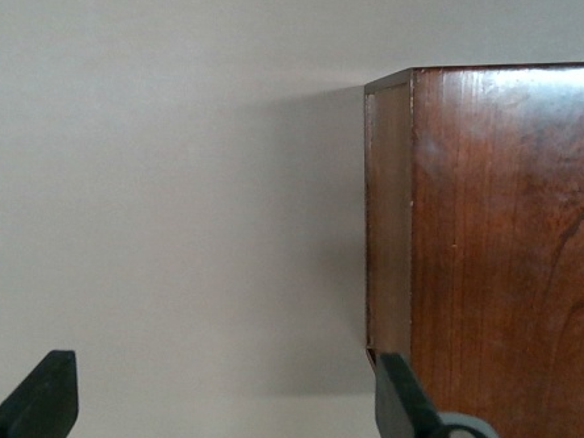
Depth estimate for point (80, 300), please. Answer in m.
Around 0.654 metres.
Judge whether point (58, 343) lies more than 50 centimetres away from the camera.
Yes
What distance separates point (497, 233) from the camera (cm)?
44.6 centimetres.
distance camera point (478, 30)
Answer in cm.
That's 61.6 centimetres.
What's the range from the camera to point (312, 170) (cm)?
Depth: 63.7 centimetres.
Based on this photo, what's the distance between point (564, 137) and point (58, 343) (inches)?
I'd say 24.7 inches.
